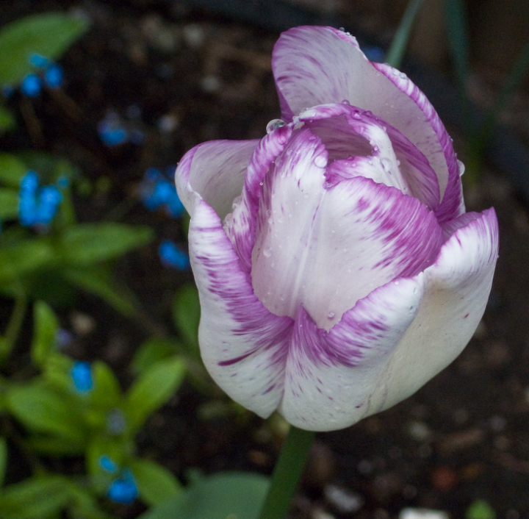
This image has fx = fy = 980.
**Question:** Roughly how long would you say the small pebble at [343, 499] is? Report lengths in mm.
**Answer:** ~13 mm

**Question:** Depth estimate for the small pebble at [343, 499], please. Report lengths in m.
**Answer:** ~0.319 m

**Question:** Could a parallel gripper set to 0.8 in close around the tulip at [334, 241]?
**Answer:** no

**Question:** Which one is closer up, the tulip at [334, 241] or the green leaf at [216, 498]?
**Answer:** the tulip

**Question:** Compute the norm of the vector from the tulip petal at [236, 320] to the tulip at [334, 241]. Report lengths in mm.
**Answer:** ~20 mm

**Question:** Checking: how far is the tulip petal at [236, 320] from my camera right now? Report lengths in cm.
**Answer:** ~15.6 cm

